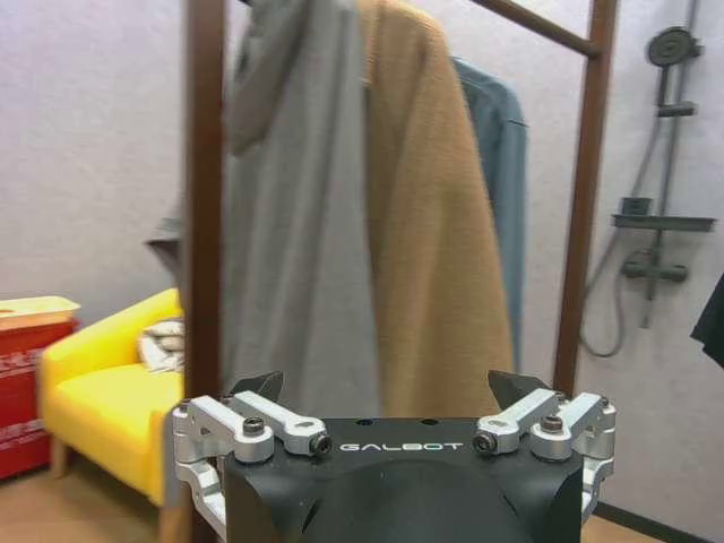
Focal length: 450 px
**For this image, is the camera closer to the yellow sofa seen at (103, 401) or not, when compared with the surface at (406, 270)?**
Nope

